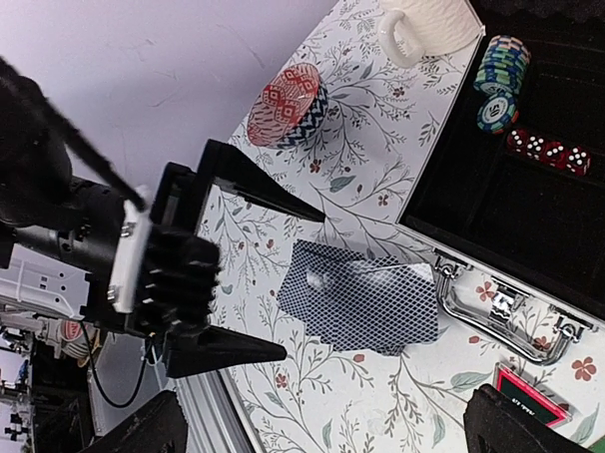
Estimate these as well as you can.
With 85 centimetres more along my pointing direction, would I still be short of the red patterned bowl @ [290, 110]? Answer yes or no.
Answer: no
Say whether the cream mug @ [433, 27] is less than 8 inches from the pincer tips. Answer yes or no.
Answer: no
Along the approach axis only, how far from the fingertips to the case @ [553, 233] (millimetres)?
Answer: 118 millimetres
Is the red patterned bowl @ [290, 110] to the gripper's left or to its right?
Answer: left
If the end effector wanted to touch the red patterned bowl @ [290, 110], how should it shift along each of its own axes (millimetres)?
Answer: 41 millimetres to the left, 57 millimetres up, 398 millimetres forward
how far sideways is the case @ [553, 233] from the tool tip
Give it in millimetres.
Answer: 161 millimetres to the right
